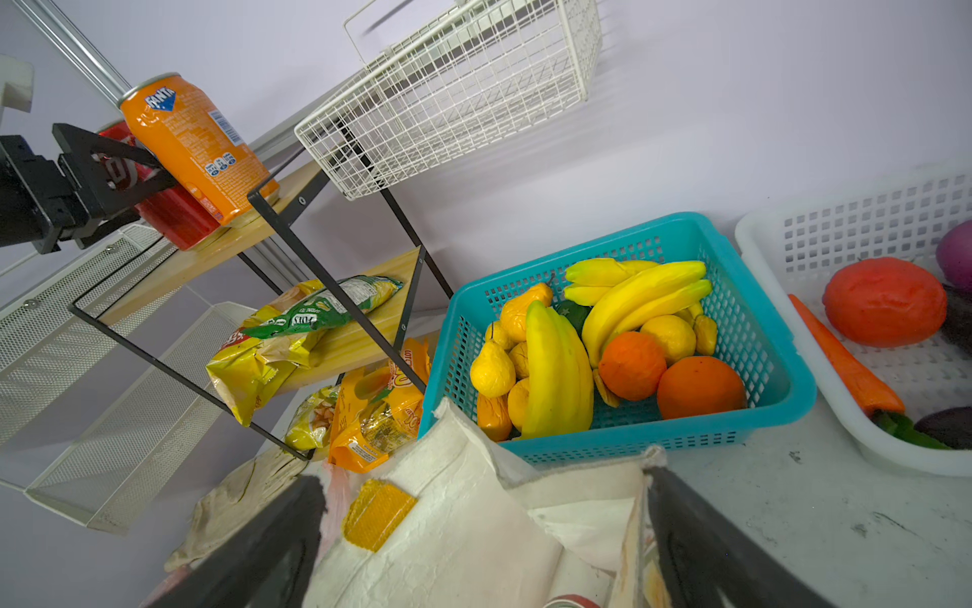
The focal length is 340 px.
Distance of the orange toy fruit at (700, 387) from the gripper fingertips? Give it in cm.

29.8 cm.

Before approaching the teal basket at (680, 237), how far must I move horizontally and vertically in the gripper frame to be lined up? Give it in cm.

25.4 cm right, then 4.4 cm down.

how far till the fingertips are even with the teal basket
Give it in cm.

34.5 cm.

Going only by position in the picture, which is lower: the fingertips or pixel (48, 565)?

Pixel (48, 565).

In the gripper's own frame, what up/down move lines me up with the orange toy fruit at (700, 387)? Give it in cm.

12.3 cm down.

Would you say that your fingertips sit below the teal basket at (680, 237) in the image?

Yes.

